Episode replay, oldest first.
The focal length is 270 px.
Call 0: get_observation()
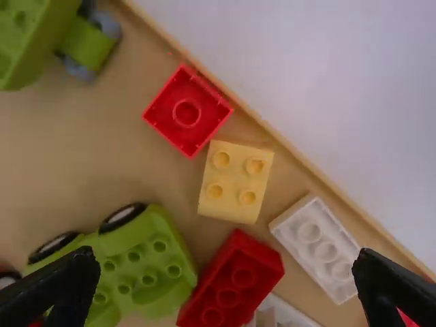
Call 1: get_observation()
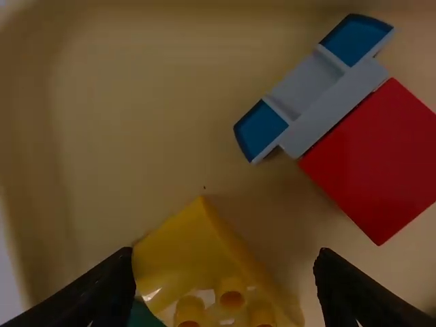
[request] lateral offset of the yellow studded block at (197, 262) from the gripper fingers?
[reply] 9mm to the left
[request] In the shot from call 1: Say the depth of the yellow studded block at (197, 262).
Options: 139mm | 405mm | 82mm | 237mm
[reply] 82mm
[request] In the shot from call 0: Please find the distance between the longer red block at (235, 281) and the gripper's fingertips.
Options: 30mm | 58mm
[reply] 58mm
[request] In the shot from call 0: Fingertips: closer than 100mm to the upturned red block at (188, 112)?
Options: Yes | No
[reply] Yes
